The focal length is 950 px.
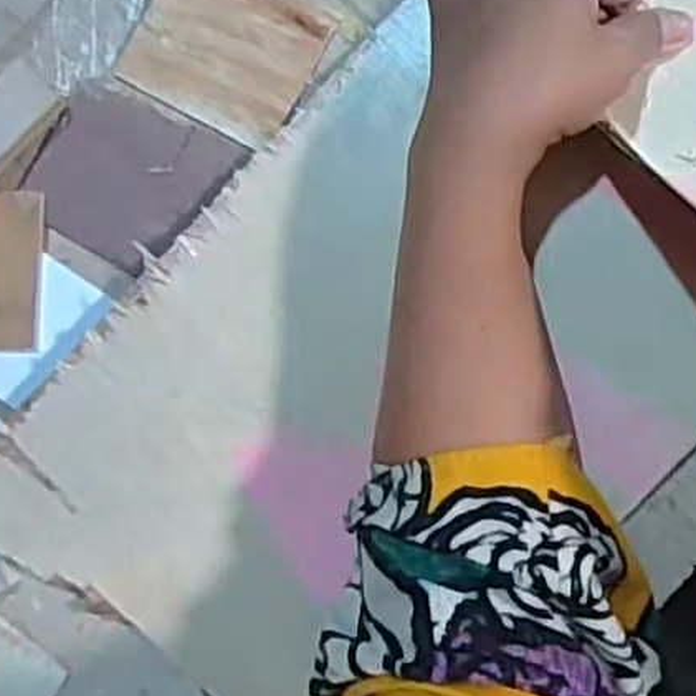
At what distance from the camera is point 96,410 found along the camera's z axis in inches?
16.89

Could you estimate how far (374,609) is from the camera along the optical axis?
0.37 meters

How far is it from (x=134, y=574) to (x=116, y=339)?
102 millimetres

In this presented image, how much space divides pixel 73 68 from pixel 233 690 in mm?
283

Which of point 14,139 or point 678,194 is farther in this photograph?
point 14,139

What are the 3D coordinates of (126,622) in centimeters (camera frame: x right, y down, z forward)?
(-9.4, 11.5, 44.6)

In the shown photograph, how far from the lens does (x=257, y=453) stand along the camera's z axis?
426mm

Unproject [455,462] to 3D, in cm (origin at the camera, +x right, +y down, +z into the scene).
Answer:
(3.9, 3.9, 35.2)

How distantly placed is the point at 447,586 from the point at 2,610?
0.708 feet

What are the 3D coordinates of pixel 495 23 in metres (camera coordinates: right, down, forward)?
(0.057, -0.125, 0.349)

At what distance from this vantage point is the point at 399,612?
0.37 metres

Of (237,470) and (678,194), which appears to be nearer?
(678,194)

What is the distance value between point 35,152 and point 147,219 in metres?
0.07

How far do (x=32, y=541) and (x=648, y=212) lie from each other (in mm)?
298

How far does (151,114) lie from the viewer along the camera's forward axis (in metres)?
0.43

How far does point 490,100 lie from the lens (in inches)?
13.46

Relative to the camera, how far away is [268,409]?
422 mm

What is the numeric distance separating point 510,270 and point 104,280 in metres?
0.19

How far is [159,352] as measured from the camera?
0.42 m

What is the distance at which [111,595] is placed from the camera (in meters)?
0.44
